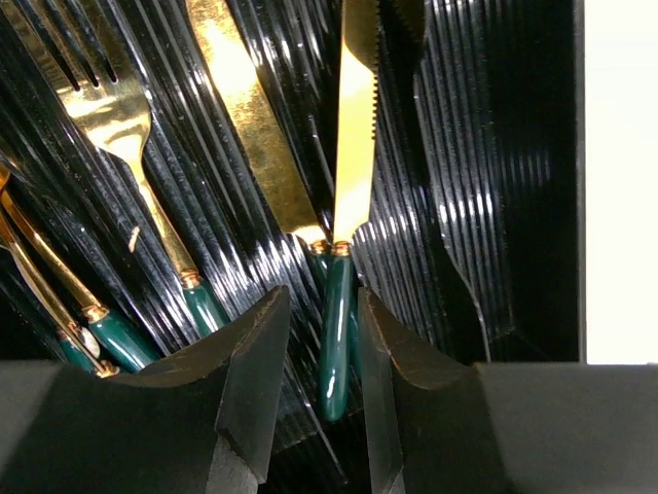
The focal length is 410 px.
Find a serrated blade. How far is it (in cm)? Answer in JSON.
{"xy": [360, 36], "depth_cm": 14.6}
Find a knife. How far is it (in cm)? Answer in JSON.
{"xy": [360, 15], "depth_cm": 14.4}
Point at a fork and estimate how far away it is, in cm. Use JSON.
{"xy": [95, 82], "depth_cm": 12.7}
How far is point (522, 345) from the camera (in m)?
0.230
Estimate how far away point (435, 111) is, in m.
0.170
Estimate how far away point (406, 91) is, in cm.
15.9
